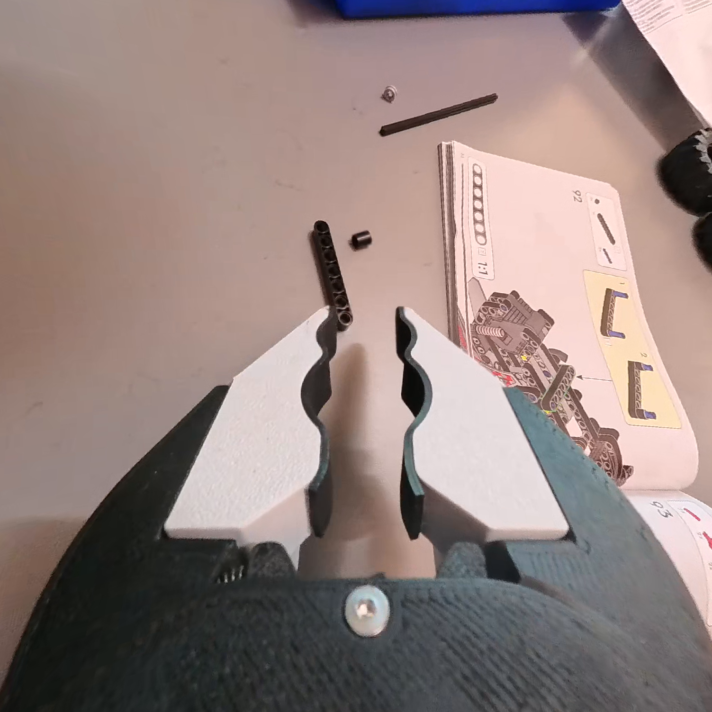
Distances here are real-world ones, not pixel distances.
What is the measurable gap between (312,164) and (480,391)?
16.6 centimetres

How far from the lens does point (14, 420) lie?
0.14 metres

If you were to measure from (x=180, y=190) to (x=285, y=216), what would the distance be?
0.05m

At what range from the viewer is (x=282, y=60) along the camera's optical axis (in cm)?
21.7

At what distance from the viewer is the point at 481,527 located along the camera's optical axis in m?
0.06

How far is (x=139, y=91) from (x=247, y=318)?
13.2 cm

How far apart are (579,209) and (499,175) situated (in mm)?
59

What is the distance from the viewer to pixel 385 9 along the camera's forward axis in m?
0.24

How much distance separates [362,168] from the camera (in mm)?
209

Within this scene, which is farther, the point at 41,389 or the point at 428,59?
the point at 428,59

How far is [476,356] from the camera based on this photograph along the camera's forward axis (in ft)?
0.61

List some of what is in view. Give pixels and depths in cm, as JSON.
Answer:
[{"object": "small black bush", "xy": [359, 241], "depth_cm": 18.9}, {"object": "open instruction booklet", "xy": [552, 307], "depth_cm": 20.9}, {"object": "grey table", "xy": [109, 186], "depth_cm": 17.4}, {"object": "black holed beam", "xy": [332, 272], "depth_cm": 18.3}, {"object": "tiny grey bush", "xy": [390, 94], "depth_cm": 22.5}, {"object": "black axle", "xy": [438, 114], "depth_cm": 22.9}]

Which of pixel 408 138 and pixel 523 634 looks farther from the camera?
pixel 408 138

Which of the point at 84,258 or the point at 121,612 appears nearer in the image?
the point at 121,612

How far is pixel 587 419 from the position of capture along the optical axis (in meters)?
0.18

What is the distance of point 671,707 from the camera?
0.139 feet

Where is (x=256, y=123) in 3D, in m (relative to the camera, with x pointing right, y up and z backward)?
(-0.052, 0.124, -0.201)

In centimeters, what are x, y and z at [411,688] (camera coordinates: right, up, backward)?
(0.6, -3.7, -4.4)
